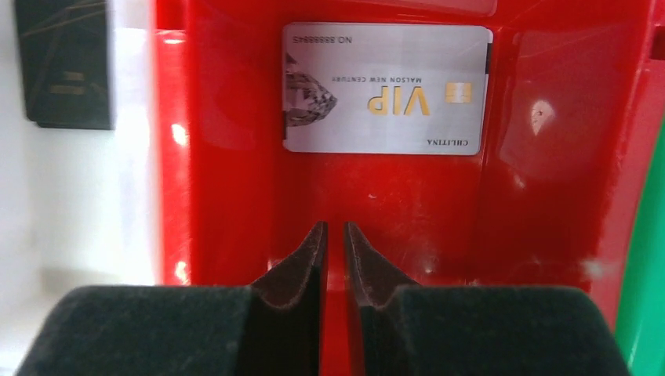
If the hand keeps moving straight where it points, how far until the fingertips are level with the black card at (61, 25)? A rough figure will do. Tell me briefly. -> The black card: 67 millimeters.
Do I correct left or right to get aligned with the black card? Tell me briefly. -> I'd say left.
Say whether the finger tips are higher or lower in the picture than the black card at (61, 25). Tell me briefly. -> In the picture, the finger tips appear lower than the black card at (61, 25).
